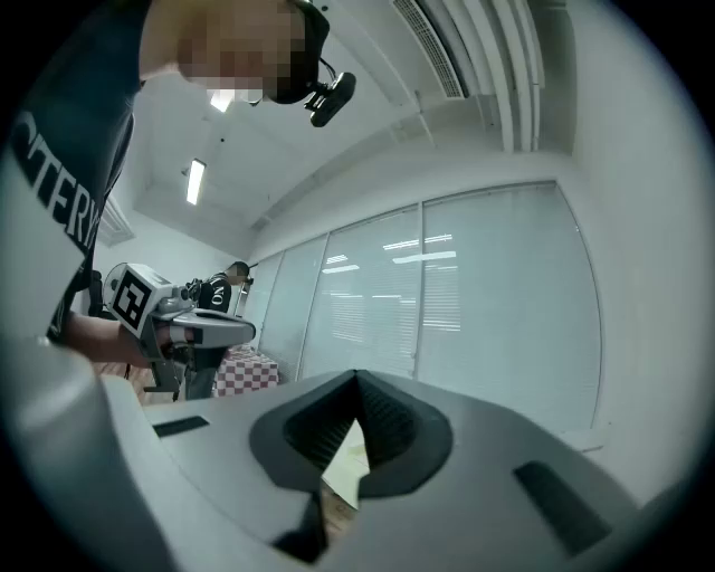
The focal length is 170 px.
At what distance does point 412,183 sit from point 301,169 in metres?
1.65

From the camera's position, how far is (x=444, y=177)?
1214mm

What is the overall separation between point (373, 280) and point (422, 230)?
0.54 m

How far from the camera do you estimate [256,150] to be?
5.817 feet

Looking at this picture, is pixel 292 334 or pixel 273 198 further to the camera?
pixel 273 198

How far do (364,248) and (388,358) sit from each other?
0.92 m

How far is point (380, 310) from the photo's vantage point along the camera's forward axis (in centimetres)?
118.6

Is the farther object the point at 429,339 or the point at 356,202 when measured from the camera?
the point at 356,202

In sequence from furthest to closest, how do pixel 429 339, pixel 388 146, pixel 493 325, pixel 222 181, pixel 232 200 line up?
pixel 232 200
pixel 222 181
pixel 388 146
pixel 429 339
pixel 493 325

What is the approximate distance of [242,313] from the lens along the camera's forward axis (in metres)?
2.66

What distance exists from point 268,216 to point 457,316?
11.856 ft

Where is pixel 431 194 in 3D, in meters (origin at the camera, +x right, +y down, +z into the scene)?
(0.603, -0.731, 1.224)

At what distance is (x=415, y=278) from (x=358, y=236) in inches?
28.86

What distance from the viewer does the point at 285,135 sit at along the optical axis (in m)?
1.62

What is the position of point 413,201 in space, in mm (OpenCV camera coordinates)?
(467, -691, 1293)

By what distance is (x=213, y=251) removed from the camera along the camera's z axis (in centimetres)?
278.6

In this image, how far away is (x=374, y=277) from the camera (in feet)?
4.29

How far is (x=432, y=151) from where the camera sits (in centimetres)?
137.9

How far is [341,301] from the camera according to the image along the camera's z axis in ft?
4.67

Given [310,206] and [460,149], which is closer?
[460,149]

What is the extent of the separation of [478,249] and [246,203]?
3641 millimetres

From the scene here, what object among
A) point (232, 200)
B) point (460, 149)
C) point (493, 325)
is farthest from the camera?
point (232, 200)

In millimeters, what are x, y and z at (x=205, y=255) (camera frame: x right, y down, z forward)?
(-3038, -574, 2650)
